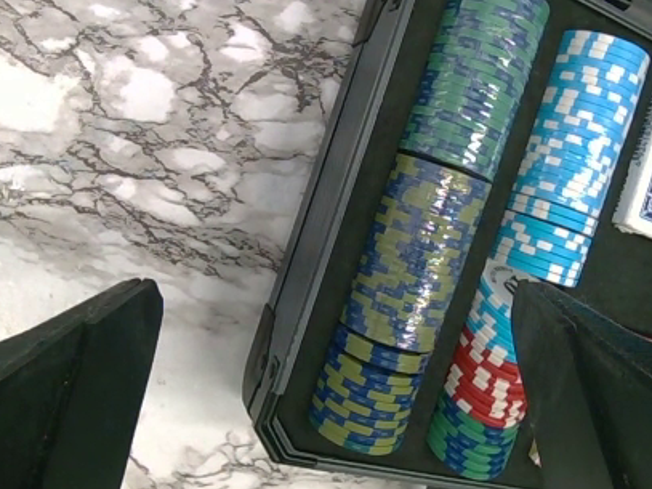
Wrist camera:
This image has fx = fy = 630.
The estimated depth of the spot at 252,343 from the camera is 0.267 metres.
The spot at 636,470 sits 0.082 metres from the camera.
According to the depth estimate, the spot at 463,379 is 0.247 metres from the camera.
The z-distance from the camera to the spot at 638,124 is 0.256 metres.
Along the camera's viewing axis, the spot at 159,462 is 0.278 metres out.
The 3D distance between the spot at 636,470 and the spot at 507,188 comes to 0.171 metres.
